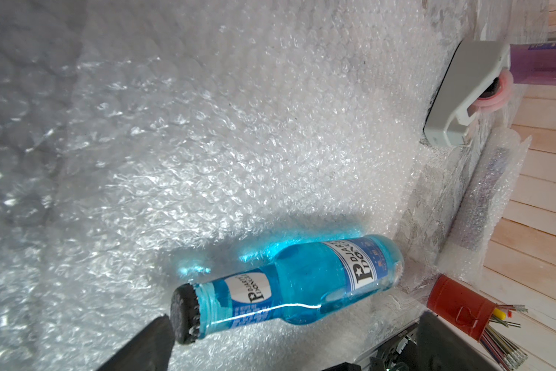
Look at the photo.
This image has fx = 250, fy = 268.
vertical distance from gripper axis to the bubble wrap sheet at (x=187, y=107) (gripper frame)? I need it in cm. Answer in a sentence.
In tool coordinates, the vertical delta from the gripper's pointing axis to the bubble wrap sheet at (x=187, y=107) is 6.3 cm up.
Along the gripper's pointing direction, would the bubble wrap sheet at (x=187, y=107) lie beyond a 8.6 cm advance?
No
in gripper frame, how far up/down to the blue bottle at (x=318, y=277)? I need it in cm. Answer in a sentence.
The gripper's vertical error to the blue bottle at (x=318, y=277), expressed in its own frame, is 4.3 cm down.
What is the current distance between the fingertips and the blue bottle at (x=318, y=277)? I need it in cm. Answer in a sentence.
Measured from the fingertips, the blue bottle is 7.8 cm away.
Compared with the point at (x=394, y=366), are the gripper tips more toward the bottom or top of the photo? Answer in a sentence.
The gripper tips are nearer the top of the photo than the point at (x=394, y=366).
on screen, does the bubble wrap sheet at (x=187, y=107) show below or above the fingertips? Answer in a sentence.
In the picture, the bubble wrap sheet at (x=187, y=107) is above the fingertips.
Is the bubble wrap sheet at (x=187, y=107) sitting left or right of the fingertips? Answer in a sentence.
To line up with the bubble wrap sheet at (x=187, y=107), the gripper must shift left.
